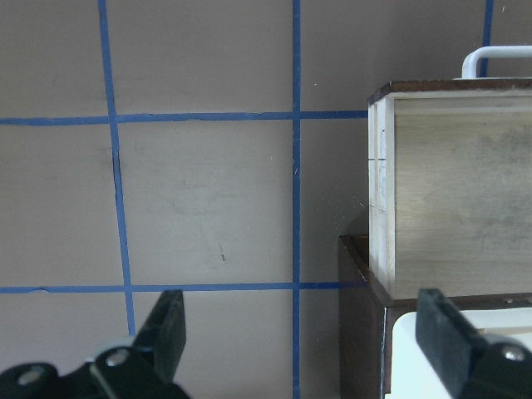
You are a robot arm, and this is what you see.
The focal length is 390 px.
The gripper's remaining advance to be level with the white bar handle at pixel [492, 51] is 233 millimeters.
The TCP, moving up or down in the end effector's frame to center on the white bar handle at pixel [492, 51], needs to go 130 millimeters up.
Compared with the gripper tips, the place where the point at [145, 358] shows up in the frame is lower.
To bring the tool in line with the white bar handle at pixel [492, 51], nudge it right.
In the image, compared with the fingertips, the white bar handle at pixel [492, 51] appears higher.
